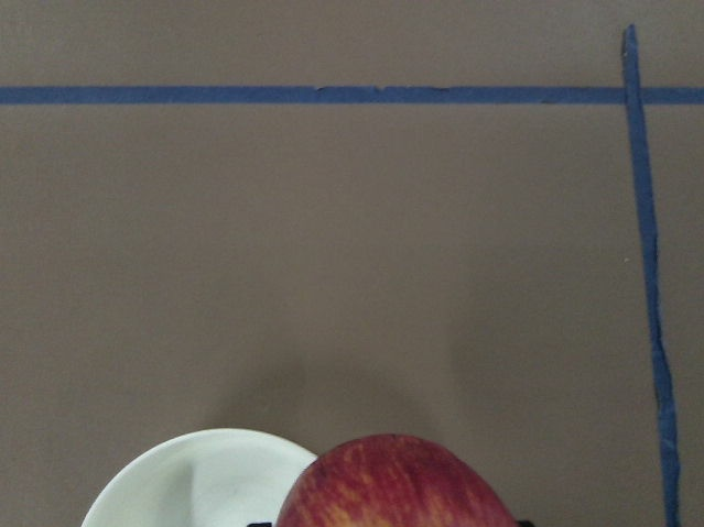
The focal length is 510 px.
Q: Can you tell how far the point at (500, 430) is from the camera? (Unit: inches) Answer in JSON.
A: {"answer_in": 9.8}
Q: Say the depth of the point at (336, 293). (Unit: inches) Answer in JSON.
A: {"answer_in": 10.1}
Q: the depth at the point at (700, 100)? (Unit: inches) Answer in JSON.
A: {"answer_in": 10.8}
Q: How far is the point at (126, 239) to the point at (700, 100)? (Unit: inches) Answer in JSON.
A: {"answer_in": 12.2}
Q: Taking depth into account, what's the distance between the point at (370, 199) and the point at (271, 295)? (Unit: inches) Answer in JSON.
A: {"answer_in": 2.8}
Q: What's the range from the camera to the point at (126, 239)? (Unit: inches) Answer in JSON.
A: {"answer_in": 10.1}
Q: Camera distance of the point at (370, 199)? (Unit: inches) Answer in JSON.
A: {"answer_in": 10.4}
